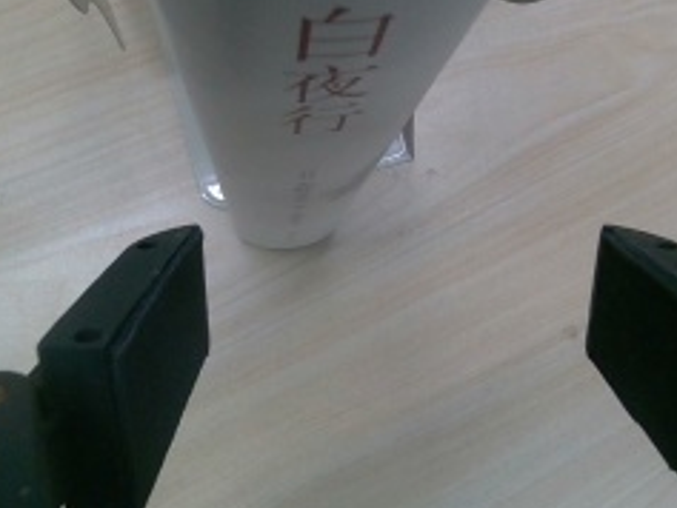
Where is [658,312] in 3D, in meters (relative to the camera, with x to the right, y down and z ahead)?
(0.044, 0.008, 0.084)

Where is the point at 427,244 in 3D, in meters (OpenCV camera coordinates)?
(0.035, -0.004, 0.246)

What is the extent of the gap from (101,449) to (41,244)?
177mm

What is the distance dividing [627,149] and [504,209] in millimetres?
62

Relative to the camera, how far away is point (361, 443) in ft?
0.765

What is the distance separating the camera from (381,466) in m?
0.233

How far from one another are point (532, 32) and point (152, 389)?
0.786ft

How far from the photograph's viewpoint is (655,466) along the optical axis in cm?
24.7

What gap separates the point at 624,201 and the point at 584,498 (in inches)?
4.73

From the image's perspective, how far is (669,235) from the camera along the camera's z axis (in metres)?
0.259

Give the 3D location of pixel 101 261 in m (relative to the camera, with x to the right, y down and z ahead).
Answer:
(-0.087, 0.003, 0.229)

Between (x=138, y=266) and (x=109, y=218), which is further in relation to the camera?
(x=109, y=218)

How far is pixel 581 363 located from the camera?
9.76 inches

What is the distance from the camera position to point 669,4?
0.273 meters

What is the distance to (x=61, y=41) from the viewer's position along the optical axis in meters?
0.236

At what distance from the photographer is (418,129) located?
0.251 metres

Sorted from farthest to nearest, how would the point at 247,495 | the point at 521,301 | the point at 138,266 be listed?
1. the point at 521,301
2. the point at 247,495
3. the point at 138,266

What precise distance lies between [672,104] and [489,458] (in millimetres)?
171

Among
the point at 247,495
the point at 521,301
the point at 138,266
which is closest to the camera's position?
the point at 138,266

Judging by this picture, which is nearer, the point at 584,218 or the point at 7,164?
the point at 7,164

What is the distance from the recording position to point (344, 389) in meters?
0.235

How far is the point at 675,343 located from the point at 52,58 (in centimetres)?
23.4
